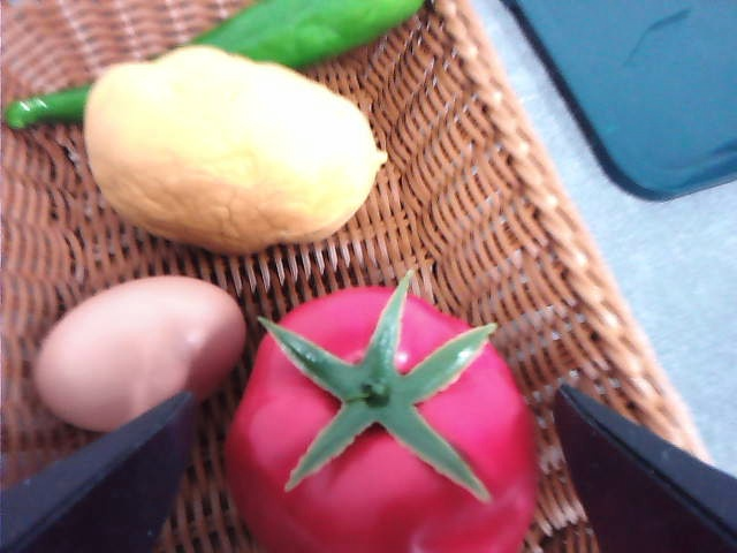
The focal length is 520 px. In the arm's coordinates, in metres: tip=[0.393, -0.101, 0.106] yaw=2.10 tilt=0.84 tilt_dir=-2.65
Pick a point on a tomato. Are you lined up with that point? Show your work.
Tomato: pixel (374, 498)
Going straight down, the gripper lands at: (381, 402)
Offset right in the image: about -0.001 m
Offset up in the image: about -0.020 m
Image right, in the arm's axes = (cos(yaw), sin(yaw)) = (cos(2.10), sin(2.10)) = (-0.505, 0.863)
Image up, in the arm's axes = (-sin(yaw), cos(yaw)) = (-0.863, -0.505)
Move = offset right * image right + offset up * image up = -0.001 * (-0.505, 0.863) + (-0.020) * (-0.863, -0.505) = (0.018, 0.009) m
Target = tip + move = (0.393, -0.101) + (0.018, 0.009) = (0.411, -0.092) m
Length of the move = sqrt(0.018^2 + 0.009^2) = 0.02012 m
Lined up (within 0.02 m)? 0.02012 >= 0.02, so no
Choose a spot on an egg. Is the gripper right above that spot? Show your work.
Egg: pixel (152, 339)
Going straight down, the gripper lands at: (381, 402)
Offset right in the image: about -0.065 m
Offset up in the image: about 0.024 m
Image right, in the arm's axes = (cos(yaw), sin(yaw)) = (cos(2.10), sin(2.10)) = (-0.505, 0.863)
Image up, in the arm's axes = (-sin(yaw), cos(yaw)) = (-0.863, -0.505)
Move = offset right * image right + offset up * image up = -0.065 * (-0.505, 0.863) + 0.024 * (-0.863, -0.505) = (0.012, -0.068) m
Target = tip + move = (0.393, -0.101) + (0.012, -0.068) = (0.405, -0.169) m
Length of the move = sqrt(0.012^2 + (-0.068)^2) = 0.069 m
Lined up (within 0.02 m)? 0.069 >= 0.02, so no
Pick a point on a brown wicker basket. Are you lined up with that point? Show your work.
Brown wicker basket: pixel (469, 207)
Going straight down, the gripper lands at: (381, 402)
Offset right in the image: about 0.034 m
Offset up in the image: about 0.081 m
Image right, in the arm's axes = (cos(yaw), sin(yaw)) = (cos(2.10), sin(2.10)) = (-0.505, 0.863)
Image up, in the arm's axes = (-sin(yaw), cos(yaw)) = (-0.863, -0.505)
Move = offset right * image right + offset up * image up = 0.034 * (-0.505, 0.863) + 0.081 * (-0.863, -0.505) = (-0.087, -0.012) m
Target = tip + move = (0.393, -0.101) + (-0.087, -0.012) = (0.306, -0.113) m
Length of the move = sqrt((-0.087)^2 + (-0.012)^2) = 0.088 m
Lined up (within 0.02 m)? 0.088 >= 0.02, so no
